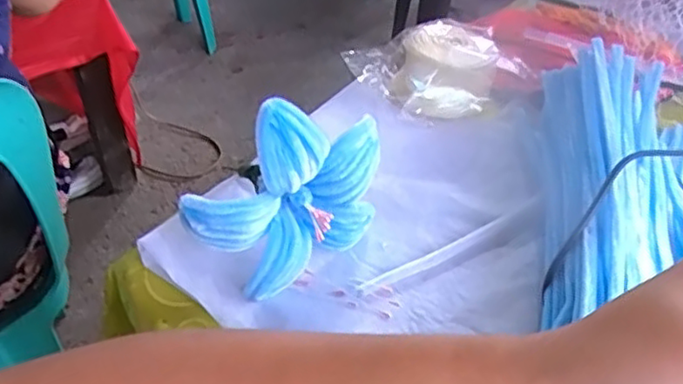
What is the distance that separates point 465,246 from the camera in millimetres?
375

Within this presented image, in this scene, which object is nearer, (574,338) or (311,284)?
(574,338)

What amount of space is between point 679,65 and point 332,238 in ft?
0.982

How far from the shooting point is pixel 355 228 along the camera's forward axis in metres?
0.367

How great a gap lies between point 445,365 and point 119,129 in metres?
1.283

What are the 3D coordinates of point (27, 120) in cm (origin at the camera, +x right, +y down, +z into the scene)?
(-28.7, -6.5, 59.5)

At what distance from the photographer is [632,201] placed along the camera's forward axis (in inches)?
13.62

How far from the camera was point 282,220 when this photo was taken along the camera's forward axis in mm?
342

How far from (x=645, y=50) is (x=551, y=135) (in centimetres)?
14.6

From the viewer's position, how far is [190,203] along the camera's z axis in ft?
1.019

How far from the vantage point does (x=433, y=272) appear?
0.362 meters

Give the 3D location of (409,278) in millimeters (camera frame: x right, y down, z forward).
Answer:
(37, 47, 358)

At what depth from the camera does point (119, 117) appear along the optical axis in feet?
4.502

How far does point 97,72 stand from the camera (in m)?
1.252

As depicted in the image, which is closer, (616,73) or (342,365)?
(342,365)

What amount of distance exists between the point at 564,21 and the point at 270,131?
37.5cm

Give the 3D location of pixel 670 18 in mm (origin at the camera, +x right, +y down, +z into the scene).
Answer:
(242, -128, 487)

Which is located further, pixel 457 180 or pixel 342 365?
pixel 457 180

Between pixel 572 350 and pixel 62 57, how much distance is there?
3.815ft

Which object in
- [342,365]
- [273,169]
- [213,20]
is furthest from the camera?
[213,20]

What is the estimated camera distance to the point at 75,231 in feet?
4.844

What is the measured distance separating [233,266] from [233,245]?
0.038m

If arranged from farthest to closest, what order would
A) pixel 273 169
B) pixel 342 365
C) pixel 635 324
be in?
pixel 273 169 > pixel 342 365 > pixel 635 324
